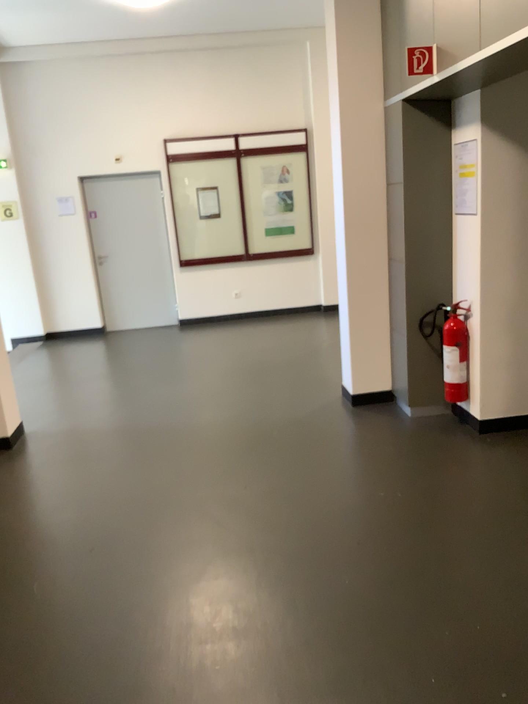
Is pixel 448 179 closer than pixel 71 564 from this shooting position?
No

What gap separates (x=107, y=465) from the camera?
3.75 m

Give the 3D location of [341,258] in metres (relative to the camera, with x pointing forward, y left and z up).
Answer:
(4.22, -0.56, 0.61)

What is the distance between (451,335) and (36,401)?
3374 millimetres

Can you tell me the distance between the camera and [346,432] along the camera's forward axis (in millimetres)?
3988

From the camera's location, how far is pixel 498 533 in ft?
8.81

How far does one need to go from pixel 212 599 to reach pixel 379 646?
69 cm

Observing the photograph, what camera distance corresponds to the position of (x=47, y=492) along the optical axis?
11.3 feet

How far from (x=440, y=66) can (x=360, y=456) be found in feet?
7.16

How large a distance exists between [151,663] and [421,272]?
2.89 m

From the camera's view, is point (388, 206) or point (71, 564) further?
point (388, 206)

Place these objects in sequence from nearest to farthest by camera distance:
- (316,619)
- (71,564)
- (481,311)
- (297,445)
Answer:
(316,619) → (71,564) → (481,311) → (297,445)

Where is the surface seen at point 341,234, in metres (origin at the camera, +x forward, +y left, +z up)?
(4.17, -0.55, 0.78)

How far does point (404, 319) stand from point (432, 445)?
0.96m

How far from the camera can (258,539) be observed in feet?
9.17

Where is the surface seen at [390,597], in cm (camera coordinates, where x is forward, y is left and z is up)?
(232, -50, -99)

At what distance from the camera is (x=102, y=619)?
7.68ft

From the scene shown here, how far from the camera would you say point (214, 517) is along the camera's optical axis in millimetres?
3025

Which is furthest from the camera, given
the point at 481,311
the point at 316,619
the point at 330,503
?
the point at 481,311

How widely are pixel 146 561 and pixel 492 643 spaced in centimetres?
148

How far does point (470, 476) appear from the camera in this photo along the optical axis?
323 cm

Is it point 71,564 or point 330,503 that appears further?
point 330,503

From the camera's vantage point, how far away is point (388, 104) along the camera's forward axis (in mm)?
3662
